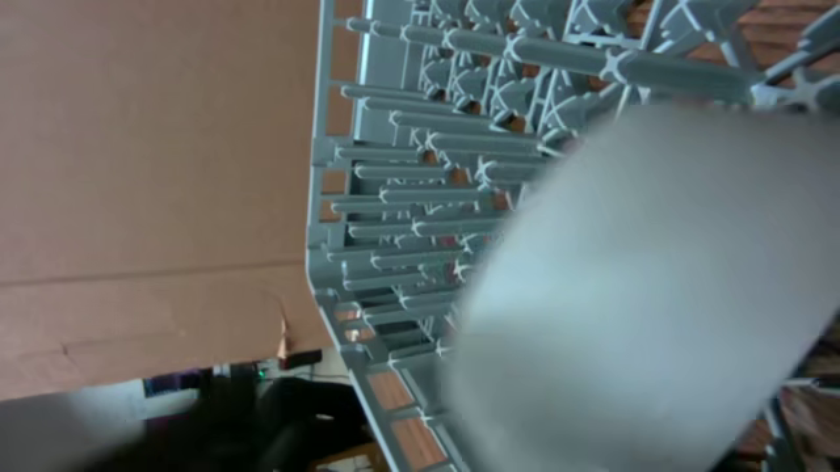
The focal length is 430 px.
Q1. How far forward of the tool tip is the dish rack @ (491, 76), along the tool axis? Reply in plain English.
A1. About 25.7 cm along the axis.

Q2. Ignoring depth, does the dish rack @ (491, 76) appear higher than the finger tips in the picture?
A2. Yes.

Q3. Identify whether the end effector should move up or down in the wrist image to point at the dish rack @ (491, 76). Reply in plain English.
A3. Needs to go up.

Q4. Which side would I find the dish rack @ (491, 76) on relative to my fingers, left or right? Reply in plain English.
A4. Easy: right.

